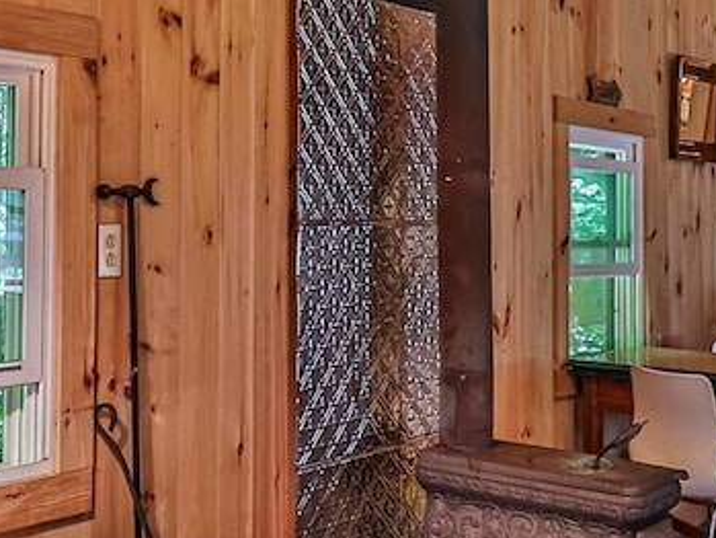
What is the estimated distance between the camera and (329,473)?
3.01 metres

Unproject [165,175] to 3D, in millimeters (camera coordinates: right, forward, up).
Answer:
(-464, 2556, 225)

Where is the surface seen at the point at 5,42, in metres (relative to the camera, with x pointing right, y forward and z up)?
(-0.74, 2.20, 0.47)

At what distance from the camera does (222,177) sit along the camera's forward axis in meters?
2.70

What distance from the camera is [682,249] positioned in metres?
4.86

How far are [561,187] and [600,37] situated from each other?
703 millimetres

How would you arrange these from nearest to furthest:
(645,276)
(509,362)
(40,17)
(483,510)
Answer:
(40,17)
(483,510)
(509,362)
(645,276)

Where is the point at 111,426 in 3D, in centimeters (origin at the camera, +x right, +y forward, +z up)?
(-56, 245, -36)

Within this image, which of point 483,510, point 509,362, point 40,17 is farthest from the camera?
point 509,362

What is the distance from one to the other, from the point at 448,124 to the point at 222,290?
749 millimetres

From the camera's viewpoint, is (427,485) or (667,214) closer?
(427,485)

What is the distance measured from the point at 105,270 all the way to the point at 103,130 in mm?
318

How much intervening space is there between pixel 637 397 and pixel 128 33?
2.06m

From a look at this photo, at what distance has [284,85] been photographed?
9.39 ft

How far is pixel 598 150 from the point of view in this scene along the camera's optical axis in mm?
4410

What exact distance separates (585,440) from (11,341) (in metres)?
2.46

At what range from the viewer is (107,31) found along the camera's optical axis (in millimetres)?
2419

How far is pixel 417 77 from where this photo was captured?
10.8 feet

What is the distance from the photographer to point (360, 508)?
3.13 m

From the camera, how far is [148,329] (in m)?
2.54

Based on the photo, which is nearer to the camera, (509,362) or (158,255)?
(158,255)

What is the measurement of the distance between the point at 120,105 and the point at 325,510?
4.17 ft

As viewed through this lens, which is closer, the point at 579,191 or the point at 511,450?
the point at 511,450
